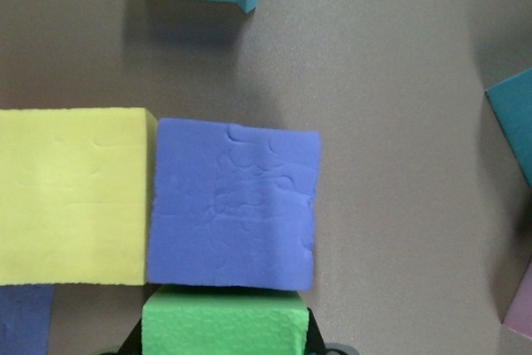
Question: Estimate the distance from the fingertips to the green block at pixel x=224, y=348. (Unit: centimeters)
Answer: 4.5

